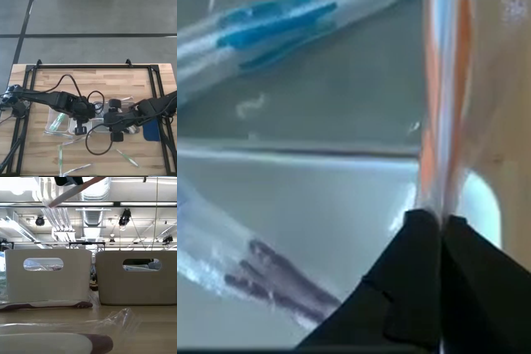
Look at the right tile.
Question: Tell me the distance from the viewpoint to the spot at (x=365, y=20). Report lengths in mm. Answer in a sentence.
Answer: The camera sees the spot at (x=365, y=20) at a depth of 314 millimeters.

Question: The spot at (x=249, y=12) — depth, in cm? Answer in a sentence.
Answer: The range from the camera to the spot at (x=249, y=12) is 26.9 centimeters.

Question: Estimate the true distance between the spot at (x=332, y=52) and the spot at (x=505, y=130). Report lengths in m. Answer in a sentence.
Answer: From the spot at (x=332, y=52) to the spot at (x=505, y=130) it is 0.113 meters.

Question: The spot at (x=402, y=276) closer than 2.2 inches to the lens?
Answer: no

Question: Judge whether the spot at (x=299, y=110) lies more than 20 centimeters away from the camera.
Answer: yes

